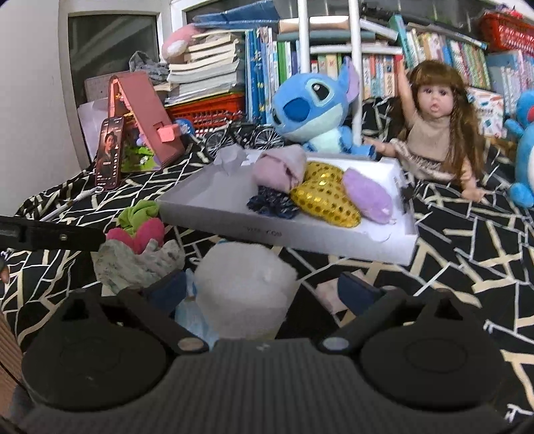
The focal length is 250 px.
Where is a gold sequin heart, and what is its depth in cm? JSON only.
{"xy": [319, 198], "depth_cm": 24.7}
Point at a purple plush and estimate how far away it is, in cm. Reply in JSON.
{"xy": [366, 193], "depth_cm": 23.9}
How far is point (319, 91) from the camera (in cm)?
36.7
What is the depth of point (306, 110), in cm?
38.0
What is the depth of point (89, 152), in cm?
55.7
